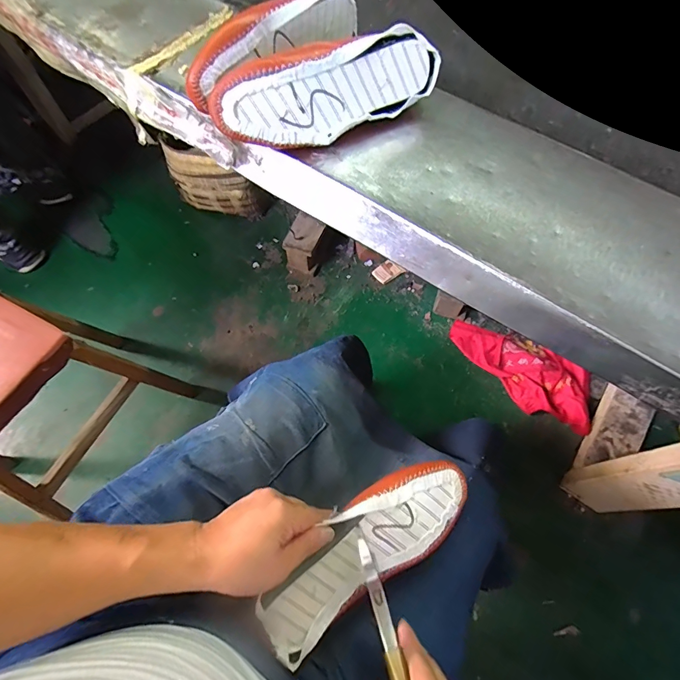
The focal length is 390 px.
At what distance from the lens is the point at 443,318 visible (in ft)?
3.851

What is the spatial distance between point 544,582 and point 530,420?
0.369 meters

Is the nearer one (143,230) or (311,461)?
(311,461)

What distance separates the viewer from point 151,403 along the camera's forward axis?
3.245 feet

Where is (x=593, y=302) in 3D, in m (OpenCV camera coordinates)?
(0.248, -0.037, 0.381)

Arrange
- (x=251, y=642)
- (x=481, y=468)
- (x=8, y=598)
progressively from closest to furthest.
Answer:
1. (x=8, y=598)
2. (x=251, y=642)
3. (x=481, y=468)

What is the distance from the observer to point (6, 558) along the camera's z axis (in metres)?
0.283

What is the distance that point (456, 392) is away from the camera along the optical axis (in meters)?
1.066

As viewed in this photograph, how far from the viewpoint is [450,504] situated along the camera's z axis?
0.423 meters

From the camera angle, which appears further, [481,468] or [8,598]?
[481,468]

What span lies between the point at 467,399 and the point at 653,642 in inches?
24.32

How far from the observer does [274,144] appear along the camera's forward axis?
0.455 meters

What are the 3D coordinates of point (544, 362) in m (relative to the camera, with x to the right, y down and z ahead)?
(0.558, 0.062, 1.064)

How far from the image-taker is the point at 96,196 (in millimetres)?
1348

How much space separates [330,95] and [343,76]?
0.081ft

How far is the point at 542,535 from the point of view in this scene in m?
0.909

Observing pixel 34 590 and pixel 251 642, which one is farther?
pixel 251 642

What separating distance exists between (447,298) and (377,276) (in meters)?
0.241

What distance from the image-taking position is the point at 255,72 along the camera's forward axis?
16.18 inches

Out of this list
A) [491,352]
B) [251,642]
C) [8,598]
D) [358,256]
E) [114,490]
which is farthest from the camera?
[358,256]

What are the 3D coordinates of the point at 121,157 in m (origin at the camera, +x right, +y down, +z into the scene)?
(-0.785, -0.657, 1.401)

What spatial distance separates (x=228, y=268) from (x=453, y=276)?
0.954m

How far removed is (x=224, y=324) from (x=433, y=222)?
0.853 meters
